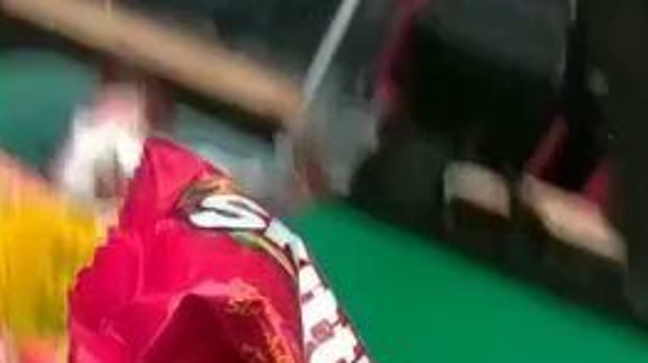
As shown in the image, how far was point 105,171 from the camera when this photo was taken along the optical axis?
0.345 meters

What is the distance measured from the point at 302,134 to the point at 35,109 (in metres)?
0.198

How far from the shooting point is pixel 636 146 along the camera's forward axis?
0.453 ft

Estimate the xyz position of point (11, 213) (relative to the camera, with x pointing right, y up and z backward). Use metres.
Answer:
(-0.117, -0.011, -0.285)

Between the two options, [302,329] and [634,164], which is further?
[634,164]

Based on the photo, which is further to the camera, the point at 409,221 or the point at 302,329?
the point at 409,221

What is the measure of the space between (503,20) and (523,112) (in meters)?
0.056

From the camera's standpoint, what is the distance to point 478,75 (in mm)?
466

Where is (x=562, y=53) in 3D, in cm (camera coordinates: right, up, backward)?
(12.0, 6.5, -45.4)

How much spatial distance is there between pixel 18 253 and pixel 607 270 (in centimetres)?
37.4

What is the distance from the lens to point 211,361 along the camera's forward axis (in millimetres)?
102

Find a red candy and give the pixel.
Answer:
(211, 304)

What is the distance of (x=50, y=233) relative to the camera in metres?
0.296

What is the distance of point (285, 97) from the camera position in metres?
0.609

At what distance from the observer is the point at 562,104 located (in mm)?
480

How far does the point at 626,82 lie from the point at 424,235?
373 mm

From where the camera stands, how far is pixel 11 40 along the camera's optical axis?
528mm
